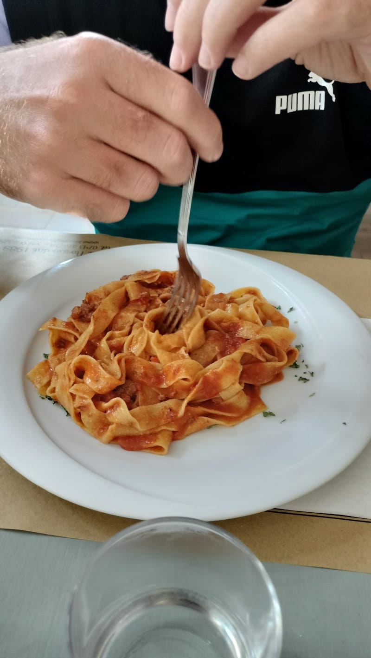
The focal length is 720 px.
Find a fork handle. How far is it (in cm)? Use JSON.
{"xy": [188, 187], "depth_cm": 47.2}
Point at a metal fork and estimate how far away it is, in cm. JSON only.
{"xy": [186, 265], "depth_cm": 51.0}
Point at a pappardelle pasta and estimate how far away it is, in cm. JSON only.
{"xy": [161, 366], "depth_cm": 49.5}
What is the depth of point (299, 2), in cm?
39.2
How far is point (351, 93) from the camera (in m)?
0.686
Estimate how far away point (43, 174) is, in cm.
49.0
